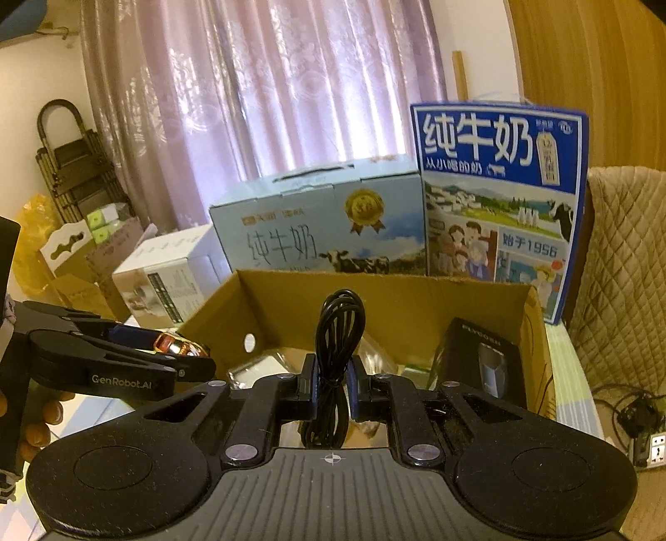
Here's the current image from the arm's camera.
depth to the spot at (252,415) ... 0.071 m.
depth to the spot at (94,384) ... 0.111 m.
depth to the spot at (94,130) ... 1.314 m.
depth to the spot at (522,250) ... 0.335 m.
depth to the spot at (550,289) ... 0.327 m.
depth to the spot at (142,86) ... 1.104 m.
